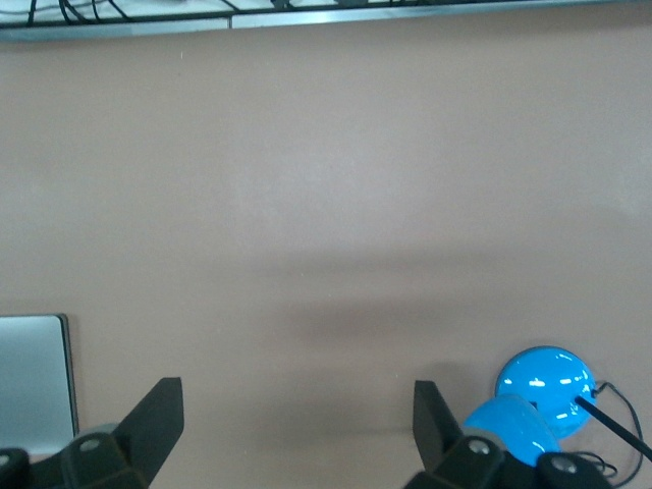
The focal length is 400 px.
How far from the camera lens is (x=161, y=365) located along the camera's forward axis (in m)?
0.58

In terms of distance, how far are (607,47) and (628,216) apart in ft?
0.75

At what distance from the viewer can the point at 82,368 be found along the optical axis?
583 millimetres

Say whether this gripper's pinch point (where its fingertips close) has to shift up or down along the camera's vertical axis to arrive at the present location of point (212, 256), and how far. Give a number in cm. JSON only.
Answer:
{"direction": "up", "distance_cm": 4.5}

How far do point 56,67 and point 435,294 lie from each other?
0.62 meters

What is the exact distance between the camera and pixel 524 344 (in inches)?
22.12

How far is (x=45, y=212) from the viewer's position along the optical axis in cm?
56.5

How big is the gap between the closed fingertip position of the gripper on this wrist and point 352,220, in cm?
40.4

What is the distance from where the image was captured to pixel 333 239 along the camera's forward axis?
55.7cm

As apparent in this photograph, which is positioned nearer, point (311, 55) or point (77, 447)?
point (77, 447)

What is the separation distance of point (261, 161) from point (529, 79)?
382mm

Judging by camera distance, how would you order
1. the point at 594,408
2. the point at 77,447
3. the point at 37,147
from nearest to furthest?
the point at 77,447 < the point at 594,408 < the point at 37,147

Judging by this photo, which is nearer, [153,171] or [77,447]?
[77,447]

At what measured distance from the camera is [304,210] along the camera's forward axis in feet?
1.82

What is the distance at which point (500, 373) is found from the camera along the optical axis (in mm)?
566

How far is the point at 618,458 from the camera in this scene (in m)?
0.57

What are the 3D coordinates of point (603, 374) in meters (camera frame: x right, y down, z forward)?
(0.396, 0.185, 0.562)

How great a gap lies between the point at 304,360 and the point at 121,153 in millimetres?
394

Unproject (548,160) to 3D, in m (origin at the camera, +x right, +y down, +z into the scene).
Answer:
(0.303, -0.118, 0.539)

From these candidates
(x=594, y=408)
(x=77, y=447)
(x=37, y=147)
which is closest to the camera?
(x=77, y=447)

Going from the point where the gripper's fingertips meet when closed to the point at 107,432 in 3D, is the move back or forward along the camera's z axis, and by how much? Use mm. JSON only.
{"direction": "back", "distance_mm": 52}

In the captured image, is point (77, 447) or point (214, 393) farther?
point (214, 393)

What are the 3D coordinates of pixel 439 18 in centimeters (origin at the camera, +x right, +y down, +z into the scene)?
(15.0, -30.7, 52.7)

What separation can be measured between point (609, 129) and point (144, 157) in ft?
2.12

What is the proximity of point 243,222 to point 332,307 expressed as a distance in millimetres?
174

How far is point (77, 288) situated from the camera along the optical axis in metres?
0.57

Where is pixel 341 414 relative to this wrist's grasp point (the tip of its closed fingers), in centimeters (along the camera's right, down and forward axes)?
(3.0, 18.8, 41.5)
